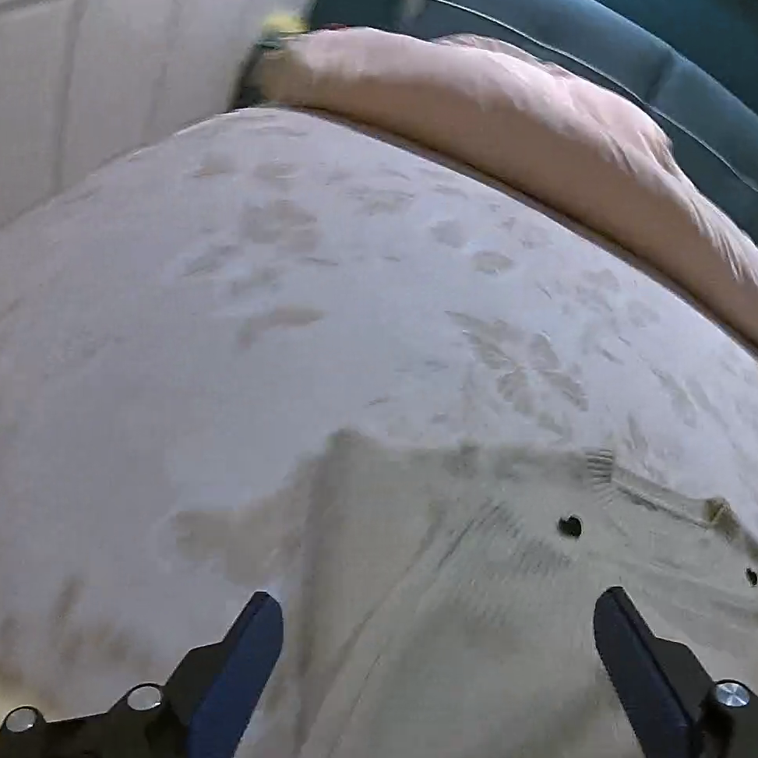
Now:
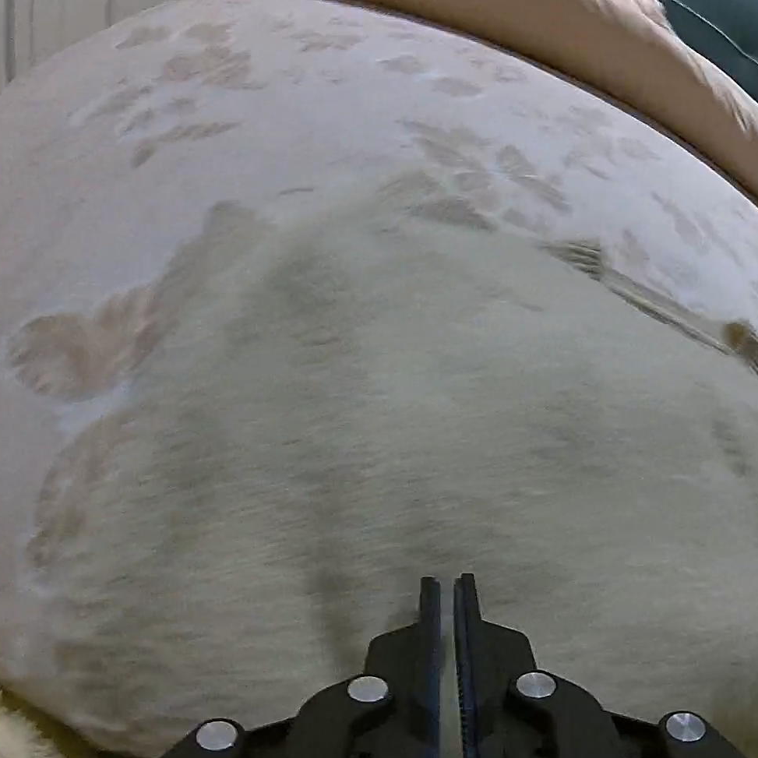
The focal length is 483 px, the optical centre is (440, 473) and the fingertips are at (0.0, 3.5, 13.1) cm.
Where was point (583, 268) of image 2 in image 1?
[598, 474]
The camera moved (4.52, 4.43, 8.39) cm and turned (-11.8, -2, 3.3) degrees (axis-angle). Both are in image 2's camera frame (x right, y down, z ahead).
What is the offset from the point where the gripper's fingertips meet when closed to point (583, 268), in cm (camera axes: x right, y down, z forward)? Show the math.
Same point in image 1: (598, 474)
Lens distortion: too large to triangulate
Depth by eye: about 26.0 cm
Right of the camera: about 8.5 cm
Down from the camera: about -12.2 cm
Offset = (right, down, depth) - fingertips = (8.5, -12.2, 26.0) - (0.0, 3.5, 13.1) = (8.5, -15.7, 12.9) cm
Would the fingertips close on that exact spot? no
